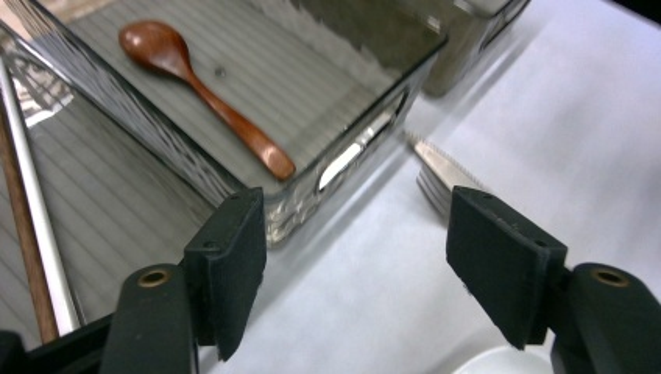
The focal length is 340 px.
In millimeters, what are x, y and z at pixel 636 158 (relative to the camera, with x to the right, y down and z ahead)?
(253, -24, 277)

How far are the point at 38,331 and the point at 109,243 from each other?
50mm

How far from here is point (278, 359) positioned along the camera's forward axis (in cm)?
17.8

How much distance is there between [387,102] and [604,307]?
0.137m

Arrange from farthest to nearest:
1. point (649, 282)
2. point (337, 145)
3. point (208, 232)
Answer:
point (649, 282), point (337, 145), point (208, 232)

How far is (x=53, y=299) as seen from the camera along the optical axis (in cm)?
17.0

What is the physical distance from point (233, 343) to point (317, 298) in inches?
4.87

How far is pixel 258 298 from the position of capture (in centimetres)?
19.0

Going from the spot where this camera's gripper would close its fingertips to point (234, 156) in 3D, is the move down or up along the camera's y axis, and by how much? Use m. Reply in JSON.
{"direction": "up", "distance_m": 0.028}

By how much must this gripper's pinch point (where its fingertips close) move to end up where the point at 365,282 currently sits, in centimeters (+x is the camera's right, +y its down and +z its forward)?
(1.1, 4.9, 8.8)

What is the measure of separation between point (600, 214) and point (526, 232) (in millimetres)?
234

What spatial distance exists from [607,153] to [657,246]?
79 mm

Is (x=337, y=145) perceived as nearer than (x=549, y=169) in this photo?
Yes

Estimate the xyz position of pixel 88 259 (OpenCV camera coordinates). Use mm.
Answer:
(-135, 40, 186)

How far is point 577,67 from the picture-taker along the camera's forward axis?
1.050 feet

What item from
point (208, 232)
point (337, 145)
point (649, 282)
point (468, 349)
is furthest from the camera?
point (649, 282)

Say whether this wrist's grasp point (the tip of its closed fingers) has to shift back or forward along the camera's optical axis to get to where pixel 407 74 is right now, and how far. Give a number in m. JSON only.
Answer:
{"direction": "forward", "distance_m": 0.065}

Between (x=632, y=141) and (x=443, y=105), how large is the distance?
0.166m

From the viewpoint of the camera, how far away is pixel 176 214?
20.5cm

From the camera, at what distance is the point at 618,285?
0.201ft

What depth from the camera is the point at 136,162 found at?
0.216 m

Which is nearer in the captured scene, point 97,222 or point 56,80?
point 97,222

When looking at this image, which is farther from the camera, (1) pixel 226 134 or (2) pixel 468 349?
(1) pixel 226 134

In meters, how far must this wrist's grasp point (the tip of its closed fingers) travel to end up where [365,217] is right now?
0.109

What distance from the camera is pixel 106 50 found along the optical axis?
25.4 centimetres

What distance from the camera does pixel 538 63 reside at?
0.315 m

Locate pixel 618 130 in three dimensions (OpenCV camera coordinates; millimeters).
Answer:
(247, -49, 288)
